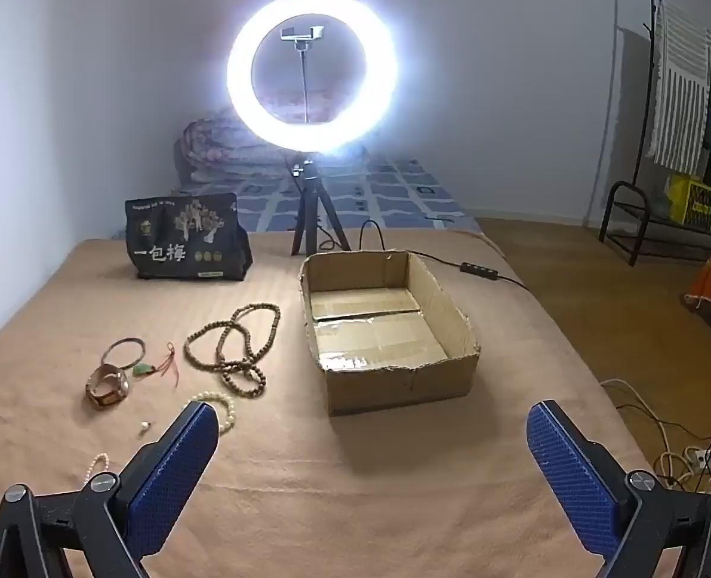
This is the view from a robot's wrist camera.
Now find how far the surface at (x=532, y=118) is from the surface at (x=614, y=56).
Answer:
29.4 inches.
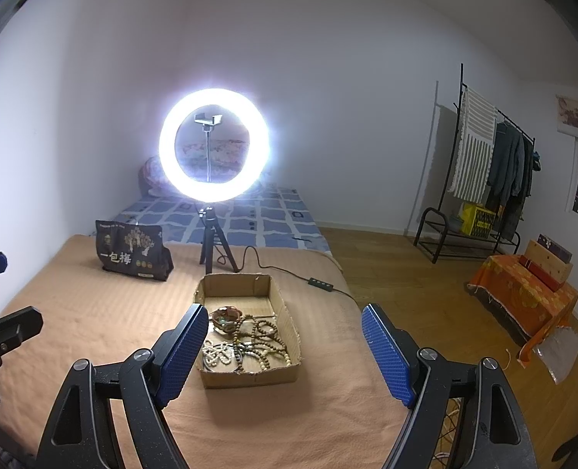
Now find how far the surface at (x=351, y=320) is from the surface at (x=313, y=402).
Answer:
9.5 inches.
